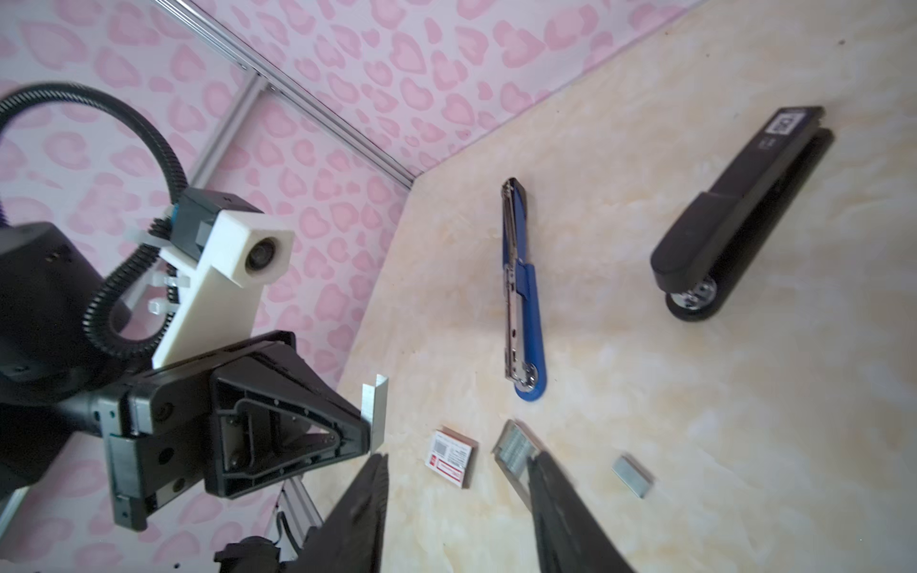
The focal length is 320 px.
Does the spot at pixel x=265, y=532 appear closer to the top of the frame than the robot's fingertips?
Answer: no
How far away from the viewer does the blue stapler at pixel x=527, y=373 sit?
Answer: about 329 millimeters
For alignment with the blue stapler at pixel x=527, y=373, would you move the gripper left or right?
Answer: right
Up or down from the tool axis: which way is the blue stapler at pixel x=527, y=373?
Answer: down
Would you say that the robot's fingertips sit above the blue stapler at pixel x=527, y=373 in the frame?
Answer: no
